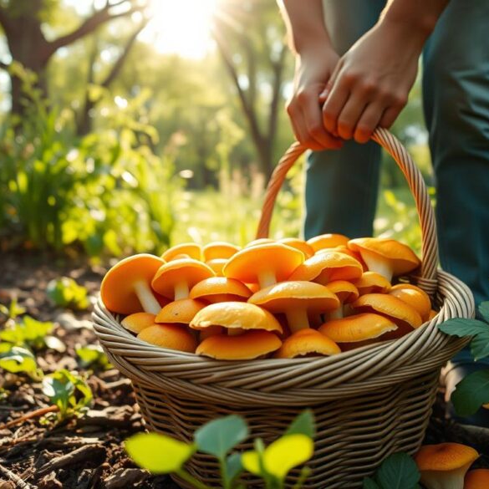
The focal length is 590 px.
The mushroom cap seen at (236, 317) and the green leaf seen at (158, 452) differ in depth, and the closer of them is the green leaf.
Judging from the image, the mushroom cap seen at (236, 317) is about 8.1 cm long.
